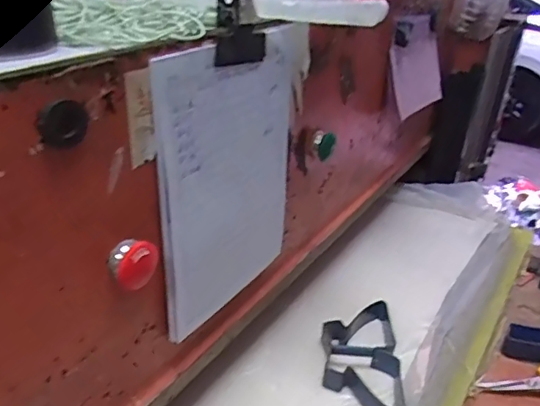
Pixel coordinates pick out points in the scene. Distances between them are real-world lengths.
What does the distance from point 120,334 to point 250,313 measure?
8.03 inches

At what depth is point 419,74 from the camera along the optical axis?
0.937 meters

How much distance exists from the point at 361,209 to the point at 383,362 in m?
0.301

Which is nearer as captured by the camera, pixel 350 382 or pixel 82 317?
pixel 82 317

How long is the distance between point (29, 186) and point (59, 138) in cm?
3.5

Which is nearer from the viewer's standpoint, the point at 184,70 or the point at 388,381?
the point at 184,70

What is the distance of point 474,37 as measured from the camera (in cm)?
99.8

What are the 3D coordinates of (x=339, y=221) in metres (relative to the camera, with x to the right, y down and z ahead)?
(0.111, 0.030, 0.815)

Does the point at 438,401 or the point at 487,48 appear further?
the point at 487,48

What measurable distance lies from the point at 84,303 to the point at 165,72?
0.186 m

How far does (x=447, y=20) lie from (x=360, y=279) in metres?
0.519

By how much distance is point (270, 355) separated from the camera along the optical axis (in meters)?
0.681

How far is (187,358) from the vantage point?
51.8cm

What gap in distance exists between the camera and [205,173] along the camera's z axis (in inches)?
17.75

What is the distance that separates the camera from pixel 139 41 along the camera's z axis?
388 millimetres

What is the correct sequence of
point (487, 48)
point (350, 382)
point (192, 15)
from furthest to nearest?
point (487, 48) > point (350, 382) > point (192, 15)

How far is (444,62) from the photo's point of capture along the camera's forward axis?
3.444 ft

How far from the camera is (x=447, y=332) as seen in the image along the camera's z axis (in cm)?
73.6

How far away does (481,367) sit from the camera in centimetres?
70.2

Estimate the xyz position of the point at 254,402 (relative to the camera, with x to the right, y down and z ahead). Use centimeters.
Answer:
(-1.8, 23.9, 60.8)

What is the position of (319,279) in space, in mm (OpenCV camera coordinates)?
(85, 130, 859)

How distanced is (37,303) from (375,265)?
26.33 inches

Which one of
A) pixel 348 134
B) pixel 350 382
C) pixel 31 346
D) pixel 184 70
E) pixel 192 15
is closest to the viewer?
pixel 31 346
